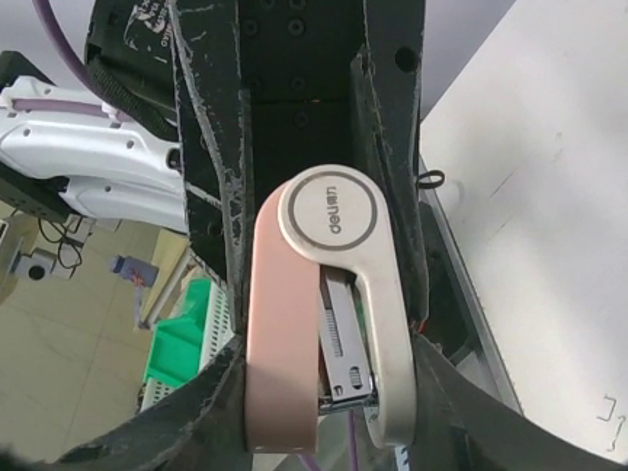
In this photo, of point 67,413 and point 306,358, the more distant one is point 67,413.
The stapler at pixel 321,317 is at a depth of 5 inches.
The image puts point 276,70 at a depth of 8 inches.
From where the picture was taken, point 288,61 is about 8 inches away.
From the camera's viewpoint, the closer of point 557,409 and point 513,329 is point 557,409.
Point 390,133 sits 6 inches from the camera.
